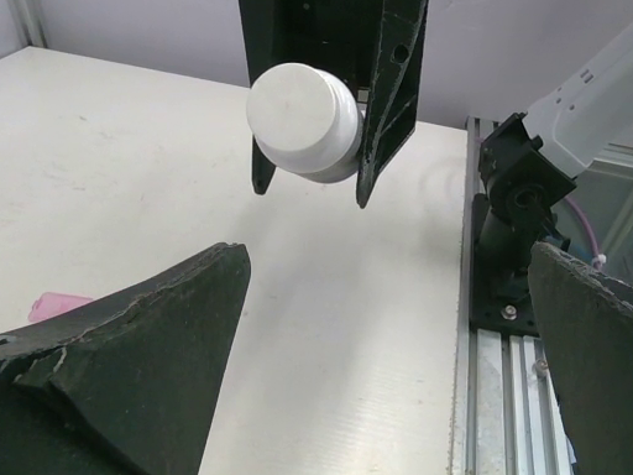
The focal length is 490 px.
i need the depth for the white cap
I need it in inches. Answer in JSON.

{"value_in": 8.0}

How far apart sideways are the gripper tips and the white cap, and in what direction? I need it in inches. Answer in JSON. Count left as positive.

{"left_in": 1.4}

